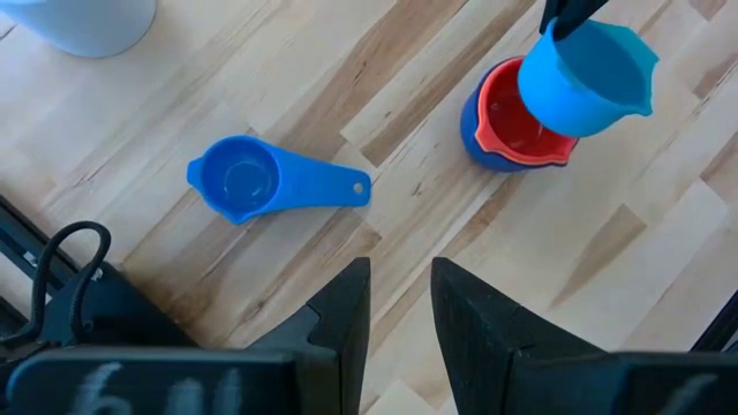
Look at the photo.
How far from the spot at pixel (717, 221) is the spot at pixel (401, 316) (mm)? Around 307 mm.
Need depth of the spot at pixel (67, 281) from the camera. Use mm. That's 273 mm.
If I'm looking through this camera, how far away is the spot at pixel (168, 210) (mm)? I'd say 302 mm.
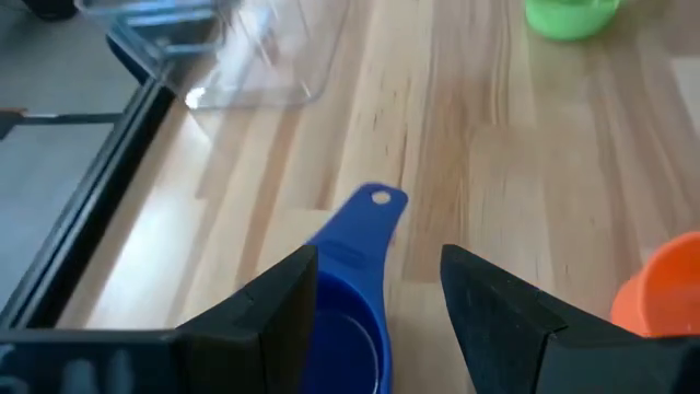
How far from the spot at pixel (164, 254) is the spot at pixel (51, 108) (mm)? Around 2433 mm.
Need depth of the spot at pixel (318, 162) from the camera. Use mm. That's 268 mm.
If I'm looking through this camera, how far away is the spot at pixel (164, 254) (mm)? I'd say 256 mm.
